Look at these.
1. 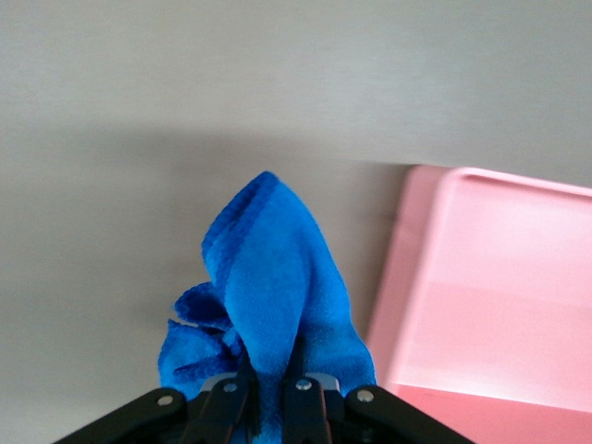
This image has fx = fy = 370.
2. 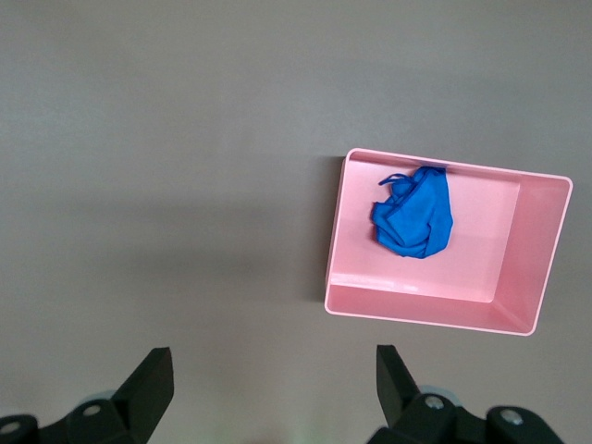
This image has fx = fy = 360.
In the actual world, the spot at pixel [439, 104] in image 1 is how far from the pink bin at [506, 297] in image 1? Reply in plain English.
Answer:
The pink bin at [506, 297] in image 1 lies at a distance from the spot at pixel [439, 104] in image 1 of about 19 cm.
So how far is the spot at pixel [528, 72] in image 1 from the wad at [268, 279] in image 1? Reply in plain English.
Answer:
The vector from the spot at pixel [528, 72] in image 1 to the wad at [268, 279] in image 1 has a length of 29 cm.
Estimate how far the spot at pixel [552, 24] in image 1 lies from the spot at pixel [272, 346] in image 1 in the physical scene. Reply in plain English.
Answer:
Between the spot at pixel [272, 346] in image 1 and the spot at pixel [552, 24] in image 1, the distance is 33 cm.
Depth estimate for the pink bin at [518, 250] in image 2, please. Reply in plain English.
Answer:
The pink bin at [518, 250] in image 2 has a depth from the camera of 59 cm.
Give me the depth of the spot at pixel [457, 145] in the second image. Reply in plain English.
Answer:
The spot at pixel [457, 145] in the second image appears at a camera distance of 59 cm.
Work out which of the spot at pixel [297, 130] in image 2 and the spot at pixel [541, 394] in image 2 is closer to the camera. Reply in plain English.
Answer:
Of the spot at pixel [297, 130] in image 2 and the spot at pixel [541, 394] in image 2, the camera is closer to the spot at pixel [297, 130] in image 2.
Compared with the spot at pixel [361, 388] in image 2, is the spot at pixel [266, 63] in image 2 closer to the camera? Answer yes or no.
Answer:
Yes.
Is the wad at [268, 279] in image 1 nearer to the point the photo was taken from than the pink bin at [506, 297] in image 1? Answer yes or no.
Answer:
Yes.
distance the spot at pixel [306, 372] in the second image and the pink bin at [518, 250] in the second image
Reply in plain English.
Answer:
The spot at pixel [306, 372] in the second image and the pink bin at [518, 250] in the second image are 42 cm apart.
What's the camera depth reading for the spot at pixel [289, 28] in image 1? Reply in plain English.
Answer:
The distance between the camera and the spot at pixel [289, 28] in image 1 comes out to 29 cm.
